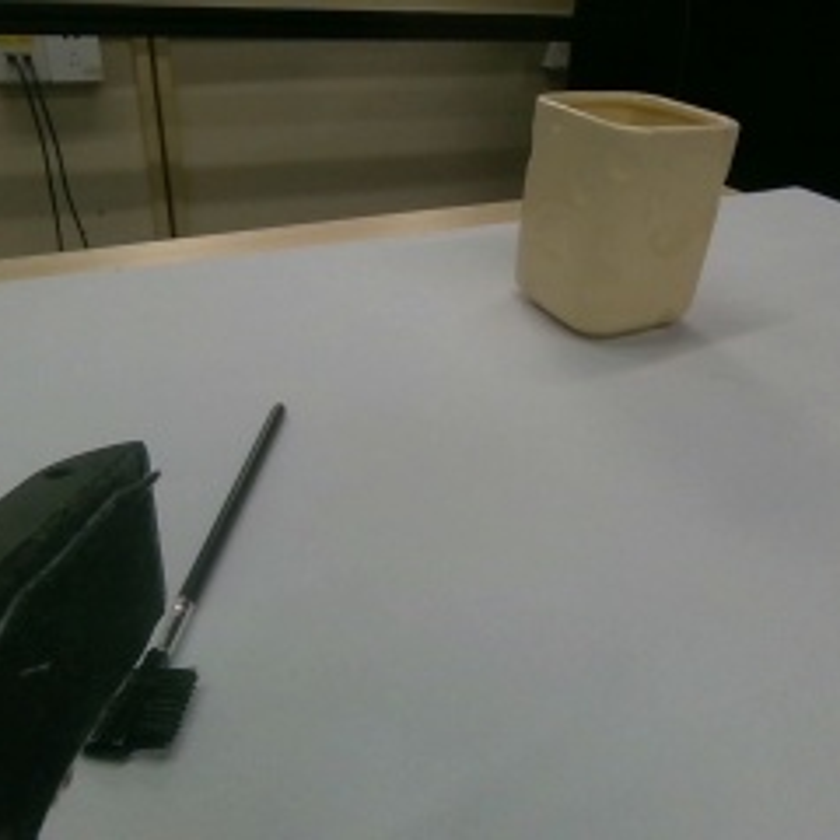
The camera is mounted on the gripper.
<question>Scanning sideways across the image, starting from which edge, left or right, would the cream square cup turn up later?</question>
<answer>Left.</answer>
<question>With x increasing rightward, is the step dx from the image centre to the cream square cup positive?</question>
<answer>Yes.</answer>
